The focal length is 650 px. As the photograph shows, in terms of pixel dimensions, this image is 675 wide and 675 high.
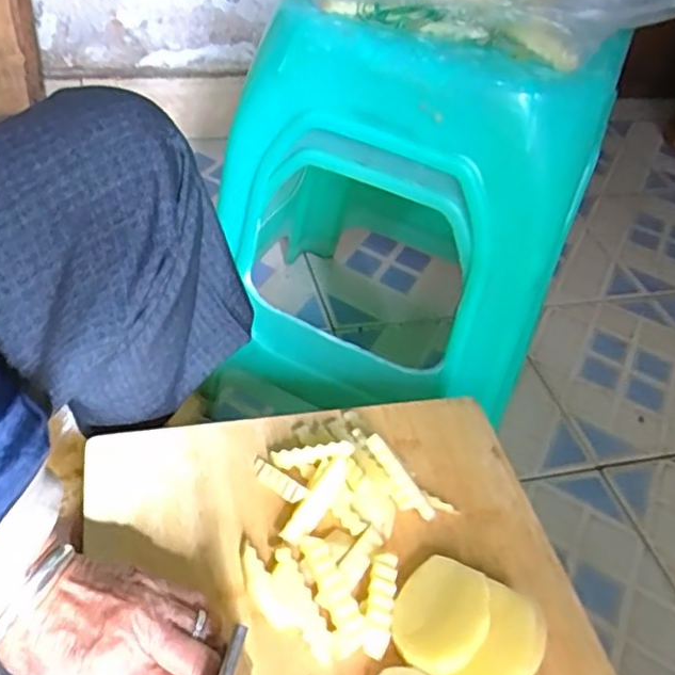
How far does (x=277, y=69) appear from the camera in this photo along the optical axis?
18.68 inches

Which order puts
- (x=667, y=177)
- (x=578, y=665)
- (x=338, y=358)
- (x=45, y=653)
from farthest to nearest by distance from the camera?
(x=667, y=177)
(x=338, y=358)
(x=578, y=665)
(x=45, y=653)

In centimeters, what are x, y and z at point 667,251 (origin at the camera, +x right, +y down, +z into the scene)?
(52.3, -14.4, 110.3)

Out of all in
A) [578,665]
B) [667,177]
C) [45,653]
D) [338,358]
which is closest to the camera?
[45,653]

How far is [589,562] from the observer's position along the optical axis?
2.399ft

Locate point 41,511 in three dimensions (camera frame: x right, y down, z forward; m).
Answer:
(-0.140, 0.082, 0.304)

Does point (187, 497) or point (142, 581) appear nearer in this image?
point (142, 581)

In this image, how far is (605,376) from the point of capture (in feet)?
2.95

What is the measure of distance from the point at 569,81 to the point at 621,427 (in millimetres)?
530

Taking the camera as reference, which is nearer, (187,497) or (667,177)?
(187,497)

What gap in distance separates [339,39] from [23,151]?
0.754 feet

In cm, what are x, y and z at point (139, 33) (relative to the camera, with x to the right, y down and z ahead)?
(-31.8, -48.7, 96.7)

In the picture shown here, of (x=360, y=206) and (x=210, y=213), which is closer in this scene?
(x=210, y=213)

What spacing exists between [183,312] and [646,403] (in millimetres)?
654

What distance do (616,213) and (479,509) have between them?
85.9 cm

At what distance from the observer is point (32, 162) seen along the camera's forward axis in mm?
335

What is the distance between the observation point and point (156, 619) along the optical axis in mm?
328

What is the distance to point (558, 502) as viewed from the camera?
77.0 cm

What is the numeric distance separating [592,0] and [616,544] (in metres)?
0.55

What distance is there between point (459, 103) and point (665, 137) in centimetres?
115.8

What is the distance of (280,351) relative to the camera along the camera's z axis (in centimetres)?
63.6

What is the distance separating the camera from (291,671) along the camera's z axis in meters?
0.38

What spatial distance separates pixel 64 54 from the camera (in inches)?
37.66
